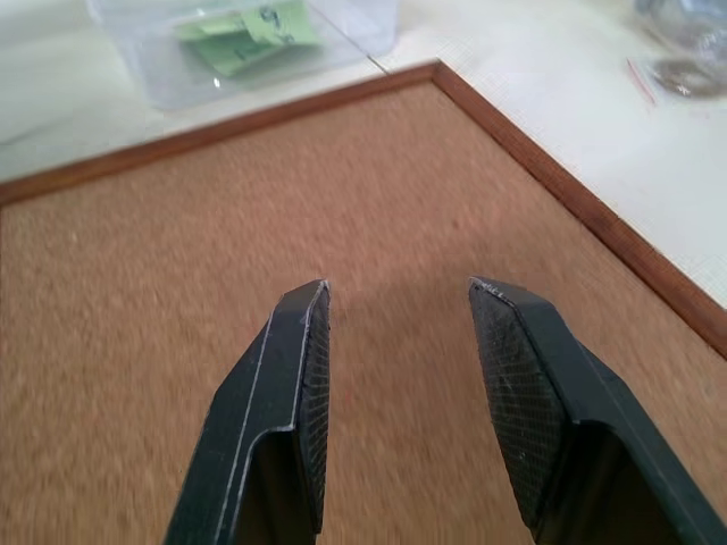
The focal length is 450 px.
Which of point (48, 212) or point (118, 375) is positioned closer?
point (118, 375)

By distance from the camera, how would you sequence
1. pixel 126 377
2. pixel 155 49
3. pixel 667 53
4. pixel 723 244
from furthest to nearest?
1. pixel 667 53
2. pixel 155 49
3. pixel 723 244
4. pixel 126 377

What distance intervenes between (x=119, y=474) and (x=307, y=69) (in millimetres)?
284

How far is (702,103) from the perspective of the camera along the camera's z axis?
30.2cm

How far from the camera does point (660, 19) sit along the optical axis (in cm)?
32.5

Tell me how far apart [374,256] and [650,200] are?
0.16 m

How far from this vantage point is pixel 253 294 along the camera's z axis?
0.20 m

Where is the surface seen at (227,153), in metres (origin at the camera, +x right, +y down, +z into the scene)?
(-0.075, -0.068, 0.259)

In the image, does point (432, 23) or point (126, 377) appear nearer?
point (126, 377)

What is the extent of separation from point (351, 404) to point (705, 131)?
289 mm

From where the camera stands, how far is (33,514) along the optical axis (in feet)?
0.48

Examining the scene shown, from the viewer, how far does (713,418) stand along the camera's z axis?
160mm

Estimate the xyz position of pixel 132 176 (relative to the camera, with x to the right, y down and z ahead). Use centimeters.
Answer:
(-12.5, -5.3, 24.9)

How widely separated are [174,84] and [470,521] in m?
0.30

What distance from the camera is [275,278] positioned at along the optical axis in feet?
0.67

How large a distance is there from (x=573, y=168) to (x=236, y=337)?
21.1cm

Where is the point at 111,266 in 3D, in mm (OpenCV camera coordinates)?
(-115, -3, 210)

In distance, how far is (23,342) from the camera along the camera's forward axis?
0.610 feet

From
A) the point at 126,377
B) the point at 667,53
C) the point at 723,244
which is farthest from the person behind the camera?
the point at 667,53

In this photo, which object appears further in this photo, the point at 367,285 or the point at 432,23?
the point at 432,23

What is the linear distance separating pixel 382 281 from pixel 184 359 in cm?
8.9

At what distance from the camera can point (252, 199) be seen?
23.5 cm

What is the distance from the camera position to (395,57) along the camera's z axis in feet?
1.13
